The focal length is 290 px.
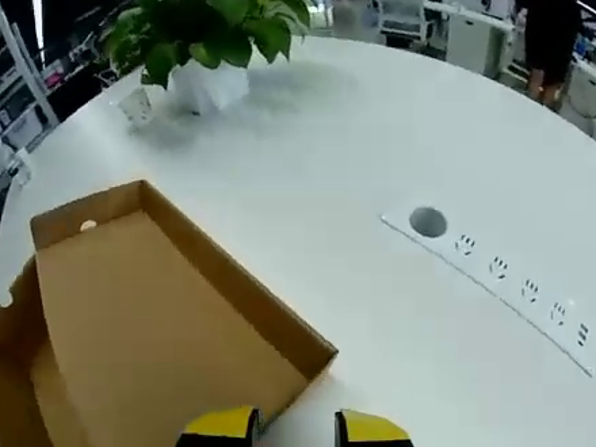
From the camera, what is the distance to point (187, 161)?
1.375 ft

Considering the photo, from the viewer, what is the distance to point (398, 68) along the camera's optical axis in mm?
586

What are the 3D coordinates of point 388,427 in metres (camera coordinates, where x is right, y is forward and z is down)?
(0.032, 0.077, 0.069)

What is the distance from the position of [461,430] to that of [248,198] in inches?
12.58

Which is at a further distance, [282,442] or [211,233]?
[211,233]

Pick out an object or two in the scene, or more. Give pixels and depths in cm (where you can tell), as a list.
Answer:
- potted plant [205, 23]
- socket strip [500, 283]: 22.1 cm
- box [148, 335]: 18.5 cm

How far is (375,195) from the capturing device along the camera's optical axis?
1.024 ft

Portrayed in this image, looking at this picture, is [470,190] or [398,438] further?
[470,190]

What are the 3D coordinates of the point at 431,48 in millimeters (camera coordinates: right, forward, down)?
(1376, 2398, -1943)

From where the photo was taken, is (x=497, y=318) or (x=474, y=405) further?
(x=497, y=318)

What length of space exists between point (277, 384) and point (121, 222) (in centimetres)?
25.7

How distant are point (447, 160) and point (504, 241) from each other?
5.45 inches

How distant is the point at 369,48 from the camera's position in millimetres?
723

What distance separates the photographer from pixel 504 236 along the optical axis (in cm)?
25.5

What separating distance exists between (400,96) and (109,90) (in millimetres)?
1361

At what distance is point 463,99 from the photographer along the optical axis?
468 mm

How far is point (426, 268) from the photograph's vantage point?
0.801 ft

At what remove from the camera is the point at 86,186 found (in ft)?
1.514
